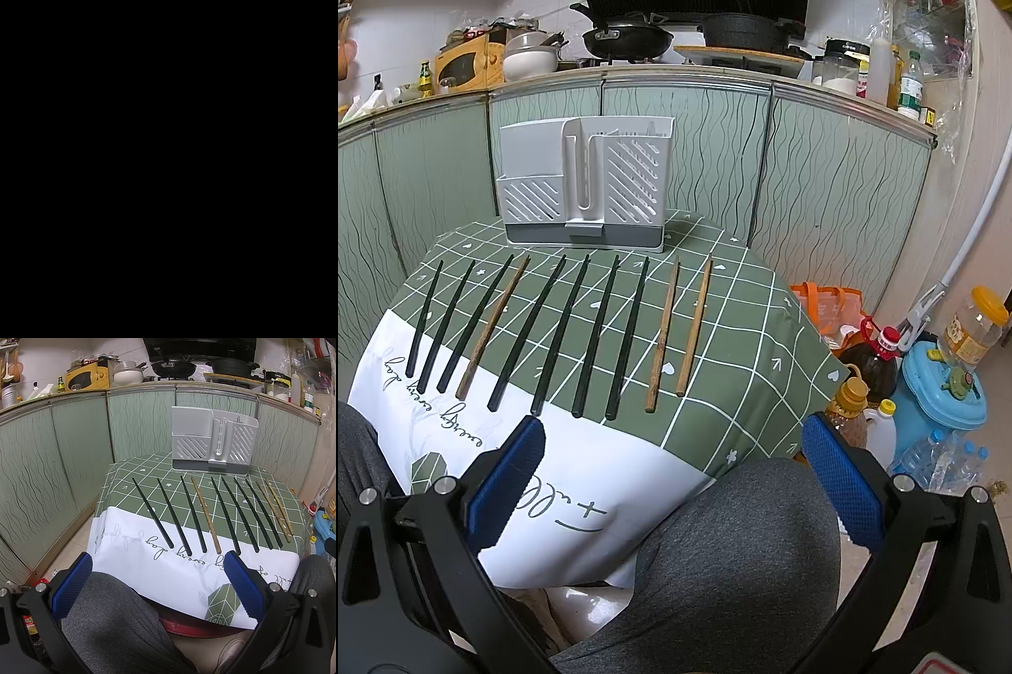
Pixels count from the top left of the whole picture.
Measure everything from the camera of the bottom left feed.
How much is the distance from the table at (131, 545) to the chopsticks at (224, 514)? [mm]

Around 193 millimeters, point to point.

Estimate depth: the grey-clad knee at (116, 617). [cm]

It's 15.0 centimeters away.

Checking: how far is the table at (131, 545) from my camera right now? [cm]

I'd say 25.3 centimeters.

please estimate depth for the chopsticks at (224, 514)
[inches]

It's roughly 12.3 inches from the lens.

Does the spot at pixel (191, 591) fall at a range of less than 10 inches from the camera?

Yes

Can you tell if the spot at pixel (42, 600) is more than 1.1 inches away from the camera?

Yes

